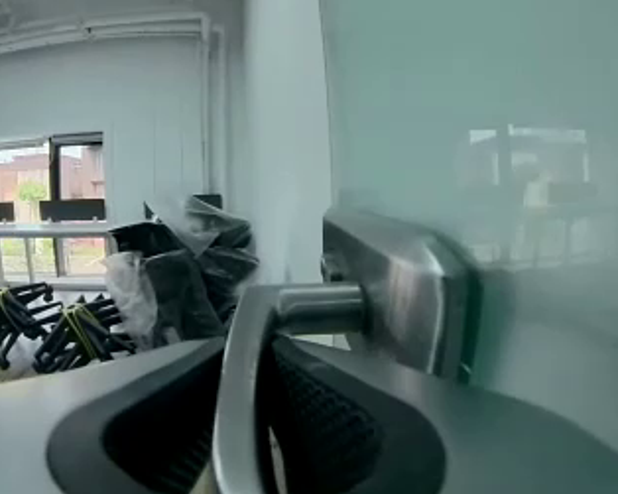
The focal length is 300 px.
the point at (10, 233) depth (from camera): 2.14 m
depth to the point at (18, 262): 2.47 m
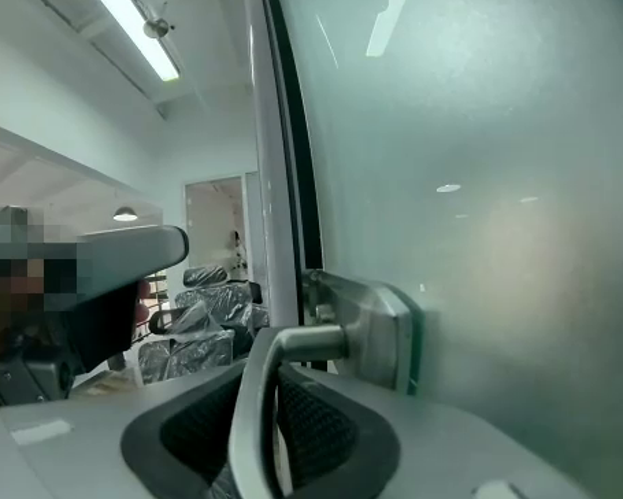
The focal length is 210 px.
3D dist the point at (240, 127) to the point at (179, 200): 1.55 m
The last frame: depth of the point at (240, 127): 2.94 m
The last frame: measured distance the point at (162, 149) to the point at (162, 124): 0.53 m
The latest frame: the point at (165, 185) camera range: 2.77 m
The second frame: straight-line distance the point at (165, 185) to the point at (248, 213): 1.46 m
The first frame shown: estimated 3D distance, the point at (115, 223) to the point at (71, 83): 1.74 m
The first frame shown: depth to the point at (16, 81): 2.14 m
